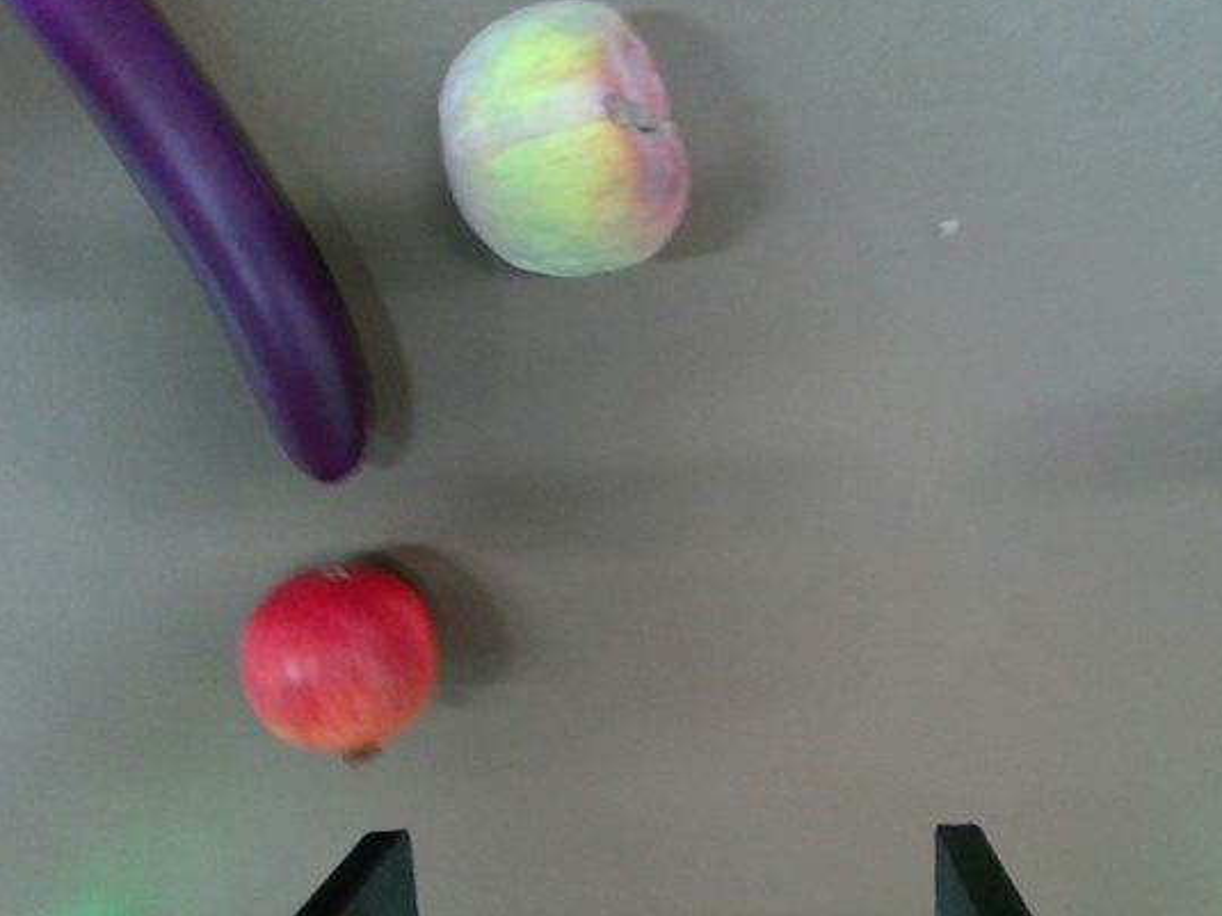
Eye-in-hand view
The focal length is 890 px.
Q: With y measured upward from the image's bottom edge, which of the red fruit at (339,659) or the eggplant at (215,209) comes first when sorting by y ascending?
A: The red fruit.
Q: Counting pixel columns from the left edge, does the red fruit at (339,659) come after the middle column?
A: No.
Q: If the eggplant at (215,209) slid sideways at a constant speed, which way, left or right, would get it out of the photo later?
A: Right.
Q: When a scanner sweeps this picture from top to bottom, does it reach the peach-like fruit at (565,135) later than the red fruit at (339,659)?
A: No.
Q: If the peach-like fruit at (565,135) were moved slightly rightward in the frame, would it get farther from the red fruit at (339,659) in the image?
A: Yes.
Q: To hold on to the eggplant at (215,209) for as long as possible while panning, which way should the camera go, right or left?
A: Left.
